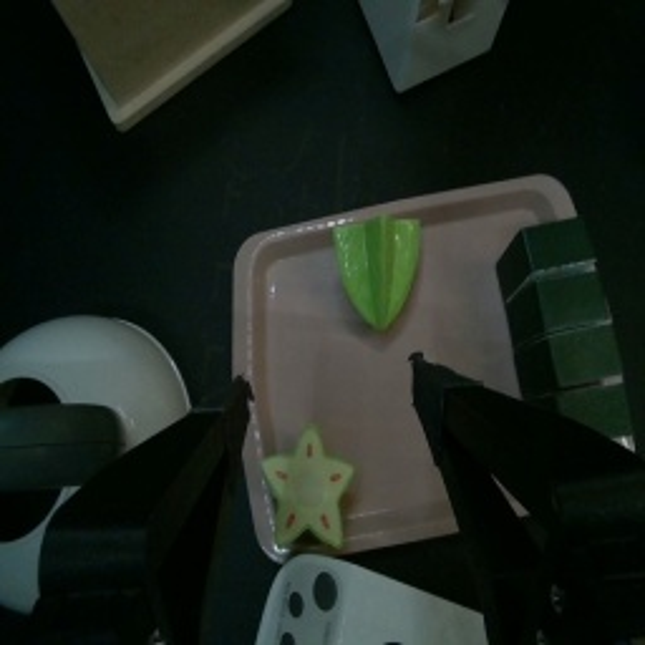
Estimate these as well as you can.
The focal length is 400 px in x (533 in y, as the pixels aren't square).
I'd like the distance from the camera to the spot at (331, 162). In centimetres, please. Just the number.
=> 23.1
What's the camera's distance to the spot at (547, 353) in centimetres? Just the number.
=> 17.5
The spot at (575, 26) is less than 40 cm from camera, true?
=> yes
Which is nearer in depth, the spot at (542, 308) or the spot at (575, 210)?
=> spot at (542, 308)
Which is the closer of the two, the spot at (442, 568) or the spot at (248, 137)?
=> spot at (442, 568)
